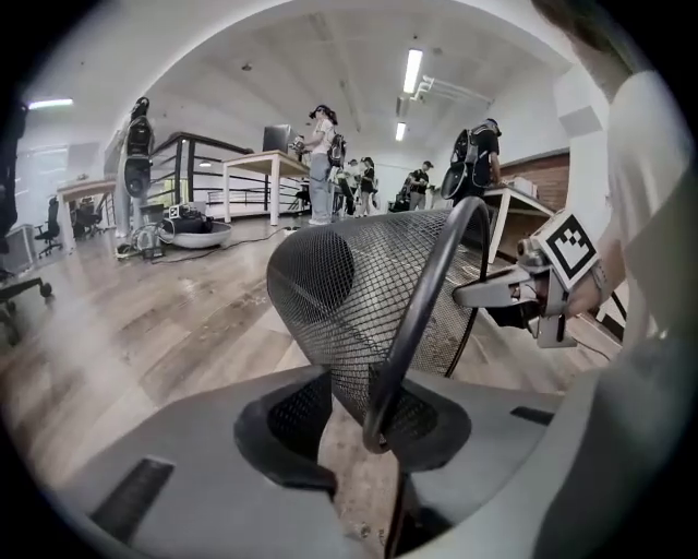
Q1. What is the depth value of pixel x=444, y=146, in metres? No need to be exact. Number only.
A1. 4.37

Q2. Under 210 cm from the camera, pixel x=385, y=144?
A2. no

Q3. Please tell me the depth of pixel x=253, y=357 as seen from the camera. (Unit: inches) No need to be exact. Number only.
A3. 9

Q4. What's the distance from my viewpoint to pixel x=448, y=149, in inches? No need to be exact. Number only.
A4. 166

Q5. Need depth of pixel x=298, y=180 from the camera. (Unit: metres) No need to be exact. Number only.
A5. 3.25

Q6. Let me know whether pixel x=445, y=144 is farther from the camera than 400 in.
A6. no

